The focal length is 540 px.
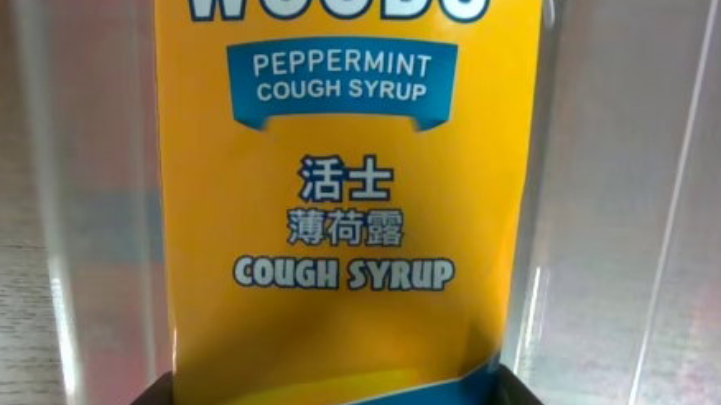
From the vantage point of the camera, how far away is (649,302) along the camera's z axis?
209 millimetres

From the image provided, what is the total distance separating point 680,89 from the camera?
189mm

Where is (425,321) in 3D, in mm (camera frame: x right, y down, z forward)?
(9, 18, 81)

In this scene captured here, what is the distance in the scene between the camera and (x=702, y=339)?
214mm

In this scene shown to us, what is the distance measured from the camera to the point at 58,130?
0.19m

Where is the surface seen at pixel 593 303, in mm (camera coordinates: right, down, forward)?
(87, 38, 209)

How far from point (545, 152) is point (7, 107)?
19.8 centimetres

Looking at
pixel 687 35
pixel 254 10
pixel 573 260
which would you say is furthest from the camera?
pixel 573 260

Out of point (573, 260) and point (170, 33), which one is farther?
point (573, 260)

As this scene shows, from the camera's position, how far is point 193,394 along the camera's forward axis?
81 mm

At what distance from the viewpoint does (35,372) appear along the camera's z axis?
8.58 inches

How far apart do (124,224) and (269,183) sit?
5.82 inches

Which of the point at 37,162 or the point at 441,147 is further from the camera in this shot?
the point at 37,162

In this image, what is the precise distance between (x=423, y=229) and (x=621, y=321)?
0.17m

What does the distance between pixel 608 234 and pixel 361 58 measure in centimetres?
16.0

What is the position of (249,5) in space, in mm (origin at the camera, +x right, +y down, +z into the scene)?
(-15, -27, 71)

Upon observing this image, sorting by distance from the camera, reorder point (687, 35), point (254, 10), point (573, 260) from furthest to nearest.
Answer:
point (573, 260)
point (687, 35)
point (254, 10)

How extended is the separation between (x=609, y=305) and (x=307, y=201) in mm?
171

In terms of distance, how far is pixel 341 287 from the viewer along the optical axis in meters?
0.08

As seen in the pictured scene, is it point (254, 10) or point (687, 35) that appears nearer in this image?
point (254, 10)

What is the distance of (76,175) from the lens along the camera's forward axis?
19.5 centimetres

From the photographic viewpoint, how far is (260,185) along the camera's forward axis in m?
0.08

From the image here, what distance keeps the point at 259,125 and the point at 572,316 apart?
174mm
